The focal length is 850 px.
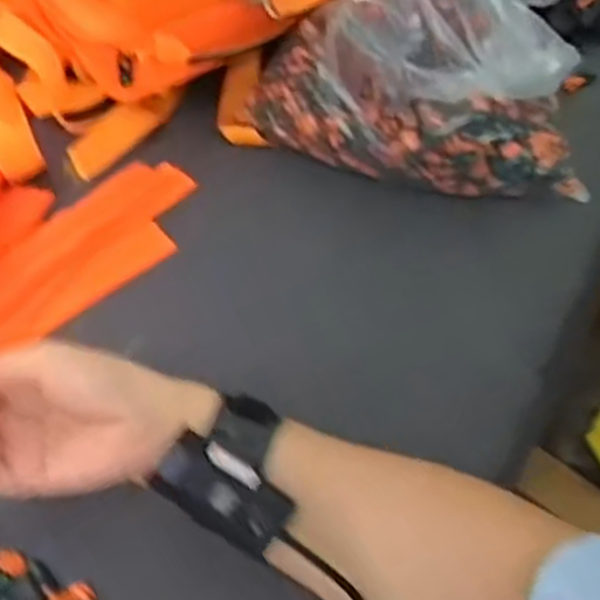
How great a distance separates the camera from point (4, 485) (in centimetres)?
44.6

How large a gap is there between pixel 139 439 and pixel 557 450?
0.779m

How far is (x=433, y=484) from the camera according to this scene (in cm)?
45.5

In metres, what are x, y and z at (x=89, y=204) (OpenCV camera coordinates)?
(-0.152, -0.070, 0.623)

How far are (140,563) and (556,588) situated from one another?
8.96 inches

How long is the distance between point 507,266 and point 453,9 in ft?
0.697

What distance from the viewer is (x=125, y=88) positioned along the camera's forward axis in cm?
63.6

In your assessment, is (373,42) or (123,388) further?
(373,42)

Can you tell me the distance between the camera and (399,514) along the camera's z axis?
445 mm

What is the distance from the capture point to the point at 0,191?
2.069ft

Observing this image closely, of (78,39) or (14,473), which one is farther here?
(78,39)

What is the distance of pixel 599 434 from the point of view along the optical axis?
1054 mm

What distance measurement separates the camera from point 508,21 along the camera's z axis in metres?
0.491

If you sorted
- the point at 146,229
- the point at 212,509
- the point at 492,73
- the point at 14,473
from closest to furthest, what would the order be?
1. the point at 212,509
2. the point at 14,473
3. the point at 492,73
4. the point at 146,229

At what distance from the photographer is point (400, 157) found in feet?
1.882

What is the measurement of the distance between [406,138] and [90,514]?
0.308m

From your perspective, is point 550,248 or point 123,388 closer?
point 123,388

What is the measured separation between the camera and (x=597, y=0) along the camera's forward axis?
68.8cm

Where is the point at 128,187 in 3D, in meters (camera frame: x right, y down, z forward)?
(-0.126, -0.083, 0.634)

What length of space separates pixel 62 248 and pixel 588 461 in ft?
2.506

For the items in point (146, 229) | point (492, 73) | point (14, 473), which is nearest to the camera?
point (14, 473)

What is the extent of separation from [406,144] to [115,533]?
0.306 metres

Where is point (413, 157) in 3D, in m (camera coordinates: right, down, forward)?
(0.078, -0.097, 0.572)
